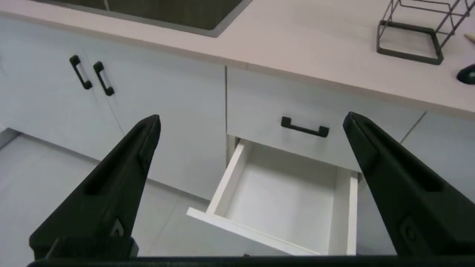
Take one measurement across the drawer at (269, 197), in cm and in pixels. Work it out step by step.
Physical span ~ 34.4 cm
Opposite edges: (213, 196), (356, 200)
Span in pixels = sqrt((356 - 213)**2 + (200 - 196)**2) = 143 px
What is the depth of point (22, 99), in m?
0.894
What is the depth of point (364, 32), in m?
0.572
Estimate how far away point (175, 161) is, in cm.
83.1
